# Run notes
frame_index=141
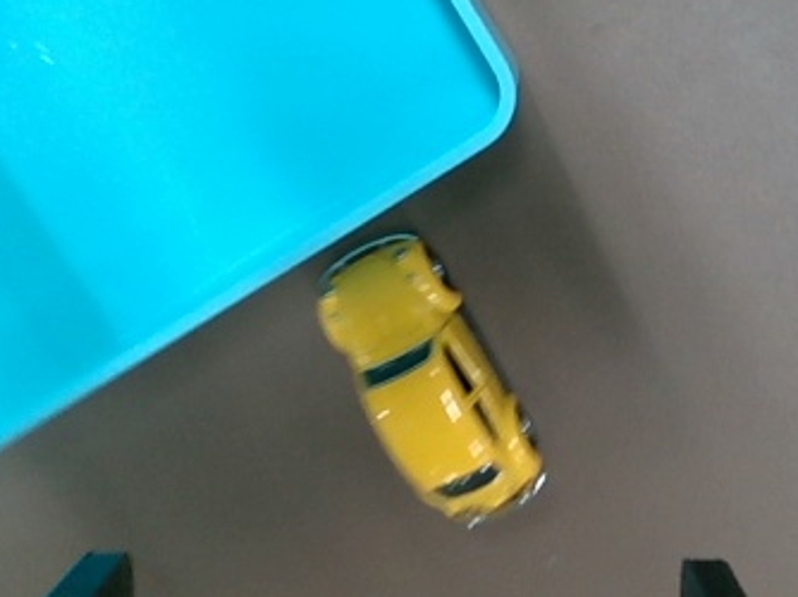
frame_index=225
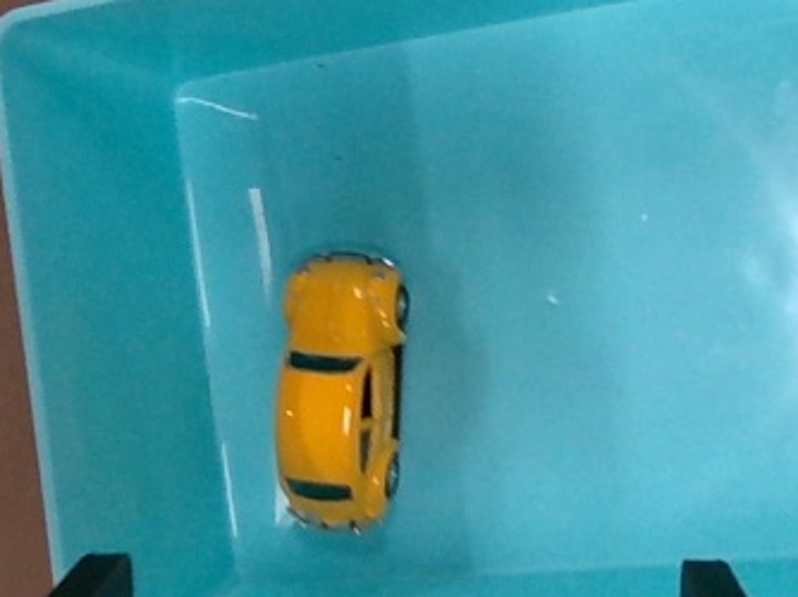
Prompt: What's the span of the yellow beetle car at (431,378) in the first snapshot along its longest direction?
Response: 112 millimeters

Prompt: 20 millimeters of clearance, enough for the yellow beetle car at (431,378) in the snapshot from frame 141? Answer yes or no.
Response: no

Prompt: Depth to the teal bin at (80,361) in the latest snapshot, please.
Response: 325 millimeters

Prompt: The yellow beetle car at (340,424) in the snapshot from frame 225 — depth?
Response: 344 millimeters

